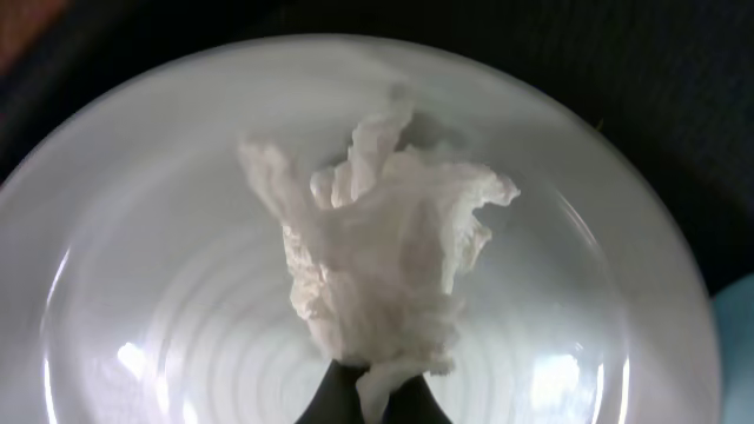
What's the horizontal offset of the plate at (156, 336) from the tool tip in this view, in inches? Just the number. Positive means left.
2.5

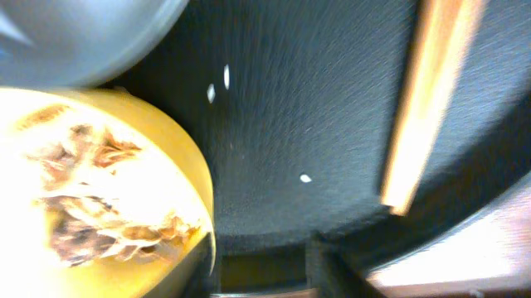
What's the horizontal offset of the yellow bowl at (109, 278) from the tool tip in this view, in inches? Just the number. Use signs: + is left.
3.2

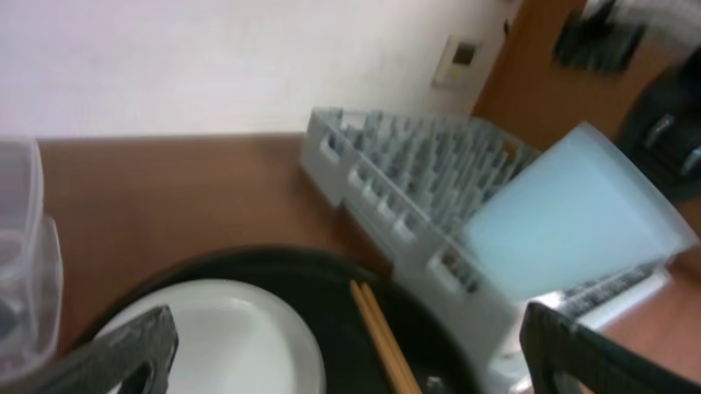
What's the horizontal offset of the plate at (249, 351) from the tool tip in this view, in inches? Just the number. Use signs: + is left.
3.7

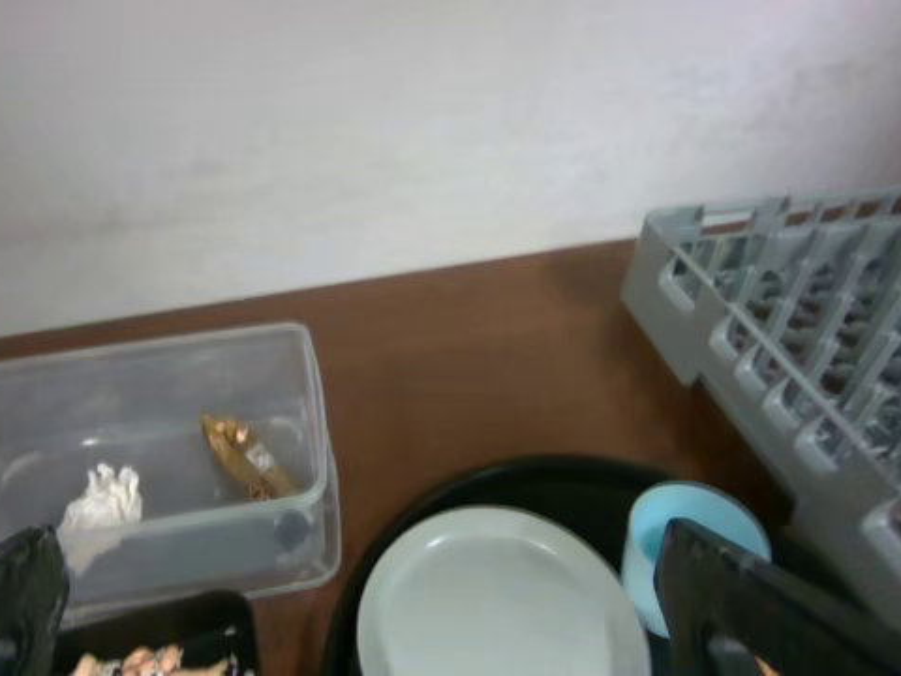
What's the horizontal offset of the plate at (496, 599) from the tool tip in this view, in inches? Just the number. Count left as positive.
-3.7

